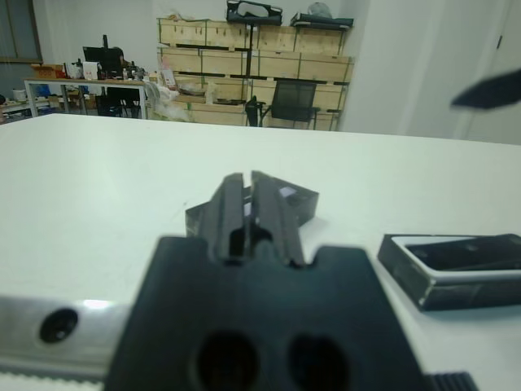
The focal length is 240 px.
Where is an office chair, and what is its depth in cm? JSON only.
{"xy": [292, 101], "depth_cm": 228.2}
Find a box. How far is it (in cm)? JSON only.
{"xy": [423, 281], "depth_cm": 13.7}
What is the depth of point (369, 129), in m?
2.462
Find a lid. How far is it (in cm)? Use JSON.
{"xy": [297, 199], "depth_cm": 21.0}
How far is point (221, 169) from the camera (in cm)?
34.4
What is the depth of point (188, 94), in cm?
263.1
